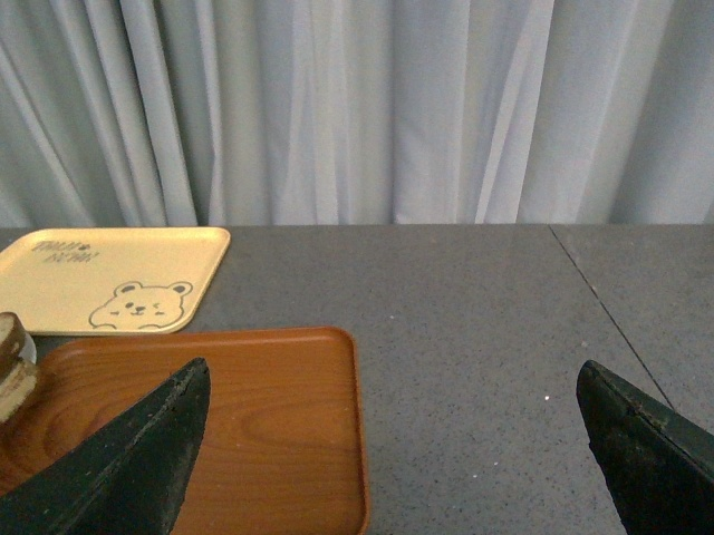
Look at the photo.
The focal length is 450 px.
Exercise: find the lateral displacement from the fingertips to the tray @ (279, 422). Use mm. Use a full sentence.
Measured left/right from the fingertips, the tray @ (279, 422) sits 75 millimetres left.
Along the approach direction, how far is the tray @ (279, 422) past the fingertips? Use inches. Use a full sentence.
Along the gripper's pointing direction, the tray @ (279, 422) lies ahead of the fingertips by 7.3 inches.
